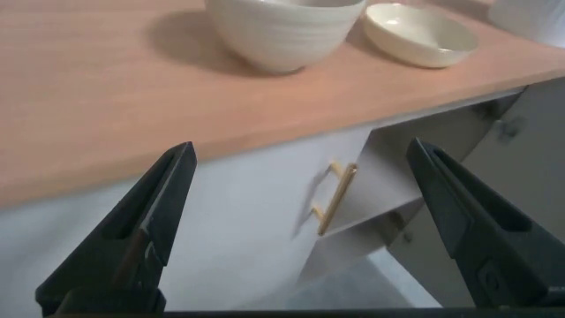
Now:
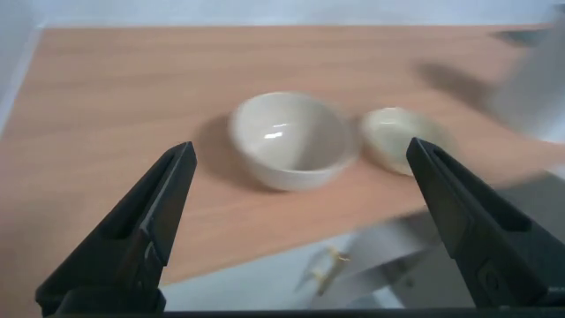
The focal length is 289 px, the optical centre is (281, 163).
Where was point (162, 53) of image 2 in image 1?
out of view
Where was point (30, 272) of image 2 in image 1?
out of view
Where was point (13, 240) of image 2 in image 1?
out of view
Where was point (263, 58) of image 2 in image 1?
out of view
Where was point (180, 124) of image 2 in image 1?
out of view
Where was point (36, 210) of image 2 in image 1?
out of view
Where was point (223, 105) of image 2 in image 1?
out of view
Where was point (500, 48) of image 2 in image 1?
out of view
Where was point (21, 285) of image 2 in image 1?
out of view
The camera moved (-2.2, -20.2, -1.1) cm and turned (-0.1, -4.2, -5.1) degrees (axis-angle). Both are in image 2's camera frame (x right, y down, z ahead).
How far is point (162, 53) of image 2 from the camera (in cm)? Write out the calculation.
In image 1: out of view, so can't triangulate
Depth by eye ~ 50.4 cm
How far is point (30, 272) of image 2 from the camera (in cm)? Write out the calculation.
In image 1: out of view, so can't triangulate
Depth by eye ~ 21.4 cm
